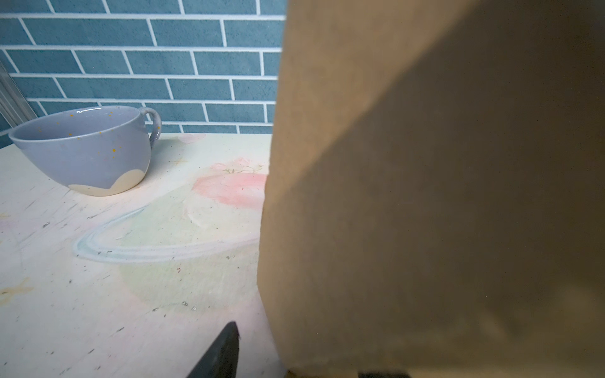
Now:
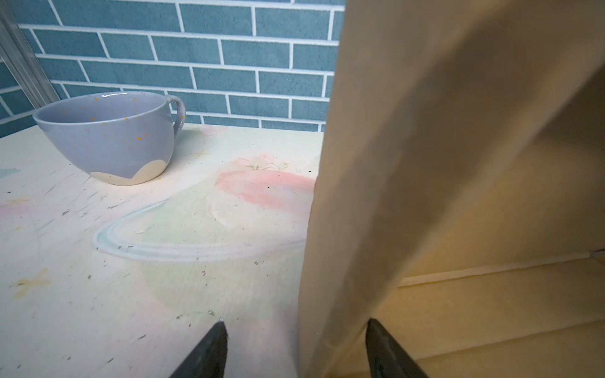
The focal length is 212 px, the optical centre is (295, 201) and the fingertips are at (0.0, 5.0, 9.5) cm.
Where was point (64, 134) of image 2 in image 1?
[41, 151]
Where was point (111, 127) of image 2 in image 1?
[85, 141]
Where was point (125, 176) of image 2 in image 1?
[103, 187]
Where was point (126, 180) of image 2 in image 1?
[105, 190]
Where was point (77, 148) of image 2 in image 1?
[54, 163]
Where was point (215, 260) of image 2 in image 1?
[189, 258]
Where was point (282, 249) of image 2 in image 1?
[253, 243]
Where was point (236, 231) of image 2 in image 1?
[211, 230]
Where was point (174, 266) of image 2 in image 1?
[151, 266]
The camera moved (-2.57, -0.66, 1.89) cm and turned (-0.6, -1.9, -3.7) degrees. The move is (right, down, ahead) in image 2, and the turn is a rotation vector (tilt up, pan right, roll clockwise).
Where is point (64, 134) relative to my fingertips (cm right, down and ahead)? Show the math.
In image 1: (41, 151)
Lens distortion: small
Corrected for the turn = (41, 151) rotated by (0.6, 1.9, 3.7) degrees = (60, 135)
Parallax in x = 60 − 64 = -4 px, too small to triangulate
Depth ≈ 20.0 cm
Right of the camera ≈ -21.8 cm
Down from the camera ≈ -6.1 cm
Offset = (right, down, depth) − fingertips = (-21.8, -6.1, 20.0) − (0.0, 5.0, 9.5) = (-21.8, -11.1, 10.5) cm
Between the fingers? no
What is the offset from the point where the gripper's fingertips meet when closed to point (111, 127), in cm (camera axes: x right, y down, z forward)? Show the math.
In image 1: (85, 141)
Lens distortion: small
Corrected for the turn = (85, 141) rotated by (0.6, 1.9, 3.7) degrees = (102, 128)
Parallax in x = 102 − 111 = -9 px, too small to triangulate
Depth ≈ 20.7 cm
Right of the camera ≈ -18.0 cm
Down from the camera ≈ -6.9 cm
Offset = (right, down, depth) − fingertips = (-18.0, -6.9, 20.7) − (0.0, 5.0, 9.5) = (-18.0, -11.9, 11.2) cm
Between the fingers? no
